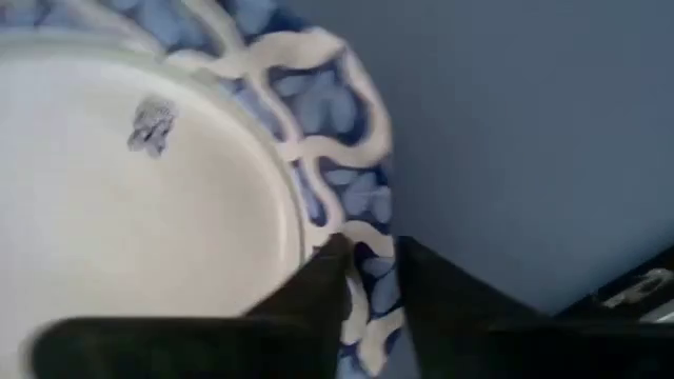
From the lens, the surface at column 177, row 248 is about 12.9 cm away.
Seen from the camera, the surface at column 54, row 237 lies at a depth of 12.7 cm.
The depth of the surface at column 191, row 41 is 10.0 cm.
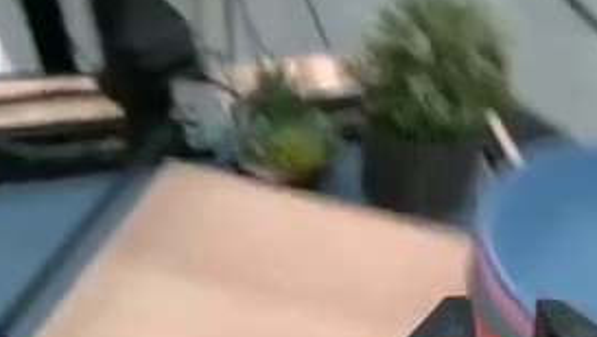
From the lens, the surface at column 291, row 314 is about 49.8 cm away.
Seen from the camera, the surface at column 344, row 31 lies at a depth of 249.6 cm.
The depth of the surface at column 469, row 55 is 64.3 cm.
